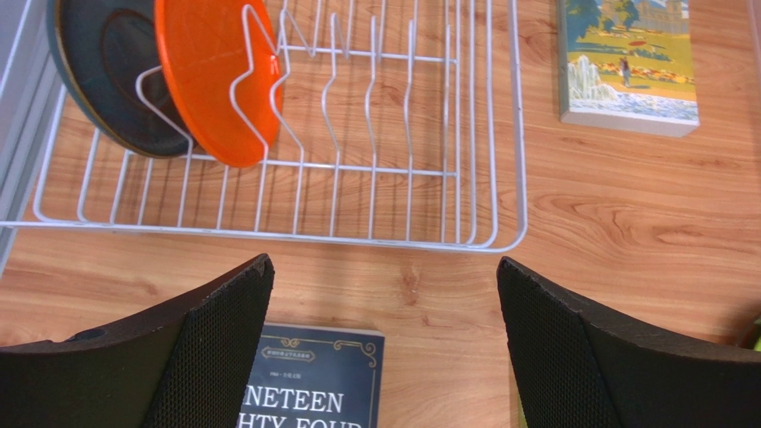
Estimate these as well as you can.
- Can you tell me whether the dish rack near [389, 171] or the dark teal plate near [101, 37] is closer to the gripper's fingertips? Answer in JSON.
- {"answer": "dish rack"}
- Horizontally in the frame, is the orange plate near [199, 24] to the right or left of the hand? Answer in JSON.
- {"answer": "left"}
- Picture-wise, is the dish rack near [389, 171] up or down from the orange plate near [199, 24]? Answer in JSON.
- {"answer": "down"}
